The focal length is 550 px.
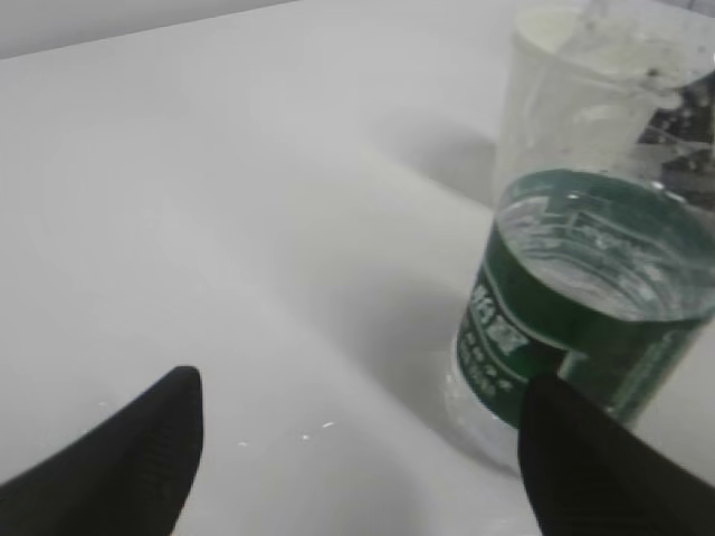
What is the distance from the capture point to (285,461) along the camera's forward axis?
175mm

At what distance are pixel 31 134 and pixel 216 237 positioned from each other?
11.6 centimetres

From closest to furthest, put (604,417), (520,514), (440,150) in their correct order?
1. (604,417)
2. (520,514)
3. (440,150)

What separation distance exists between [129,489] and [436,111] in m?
0.36

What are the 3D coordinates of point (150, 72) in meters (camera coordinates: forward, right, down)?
(0.359, -0.137, -0.117)

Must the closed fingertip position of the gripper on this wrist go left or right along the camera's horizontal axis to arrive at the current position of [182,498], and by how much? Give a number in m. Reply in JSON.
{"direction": "left", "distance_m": 0.037}

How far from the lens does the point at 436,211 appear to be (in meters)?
0.30

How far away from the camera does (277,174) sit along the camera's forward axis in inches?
11.79

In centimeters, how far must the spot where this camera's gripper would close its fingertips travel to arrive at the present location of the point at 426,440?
8.0

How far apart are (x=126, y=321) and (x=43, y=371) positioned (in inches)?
1.29

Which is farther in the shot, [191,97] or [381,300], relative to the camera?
[191,97]

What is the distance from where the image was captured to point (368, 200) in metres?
0.30

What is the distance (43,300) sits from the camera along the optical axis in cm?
20.2

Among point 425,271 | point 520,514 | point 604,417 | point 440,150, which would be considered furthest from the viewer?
point 440,150

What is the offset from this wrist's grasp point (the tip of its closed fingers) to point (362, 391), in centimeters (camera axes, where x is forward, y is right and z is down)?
(8.1, -0.2, 1.8)

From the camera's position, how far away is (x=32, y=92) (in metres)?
0.31

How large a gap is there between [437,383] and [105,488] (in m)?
0.15

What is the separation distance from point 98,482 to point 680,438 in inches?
8.17

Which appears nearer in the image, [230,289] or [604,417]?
[604,417]

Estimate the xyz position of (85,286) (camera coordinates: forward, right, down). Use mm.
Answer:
(212, -106, 13)

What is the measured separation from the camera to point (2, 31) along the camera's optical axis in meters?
0.35

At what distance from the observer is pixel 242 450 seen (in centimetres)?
17.5

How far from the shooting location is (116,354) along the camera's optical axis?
0.630 feet

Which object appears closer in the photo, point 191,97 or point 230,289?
point 230,289

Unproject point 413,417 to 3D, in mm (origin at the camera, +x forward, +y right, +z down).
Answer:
(197, 19, 59)

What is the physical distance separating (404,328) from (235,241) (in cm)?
8.8

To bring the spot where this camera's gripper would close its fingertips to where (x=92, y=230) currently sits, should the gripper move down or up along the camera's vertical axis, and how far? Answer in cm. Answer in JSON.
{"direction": "up", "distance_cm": 4.2}
